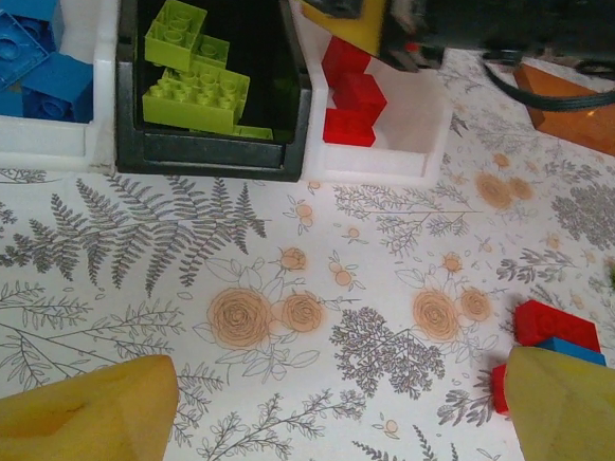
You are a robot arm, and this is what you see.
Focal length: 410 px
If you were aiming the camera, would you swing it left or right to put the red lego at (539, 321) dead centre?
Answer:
right
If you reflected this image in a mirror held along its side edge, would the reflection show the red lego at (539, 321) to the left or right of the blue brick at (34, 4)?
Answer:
left
